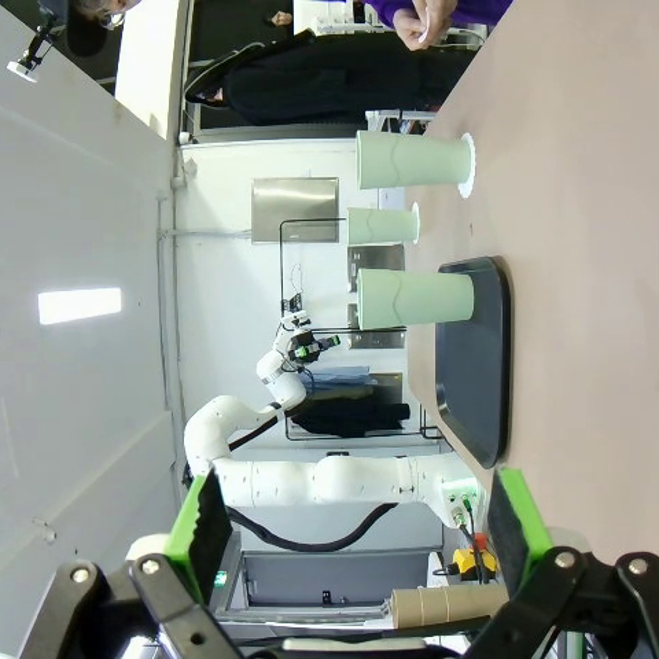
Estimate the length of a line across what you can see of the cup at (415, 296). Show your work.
Physical size ≈ 6.9 cm
Endpoints: (415, 272), (415, 323)
Apparent size = 323 - 272 = 51 px
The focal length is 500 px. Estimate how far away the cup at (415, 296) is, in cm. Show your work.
Depth = focal length * physical size / apparent size = 500 * 6.9 / 51 = 67.6 cm
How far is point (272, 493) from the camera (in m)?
1.084
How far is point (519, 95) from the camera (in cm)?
46.2
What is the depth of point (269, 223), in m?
4.273
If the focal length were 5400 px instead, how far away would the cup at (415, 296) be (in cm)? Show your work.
Depth = focal length * physical size / apparent size = 5400 * 6.9 / 51 = 730.6 cm
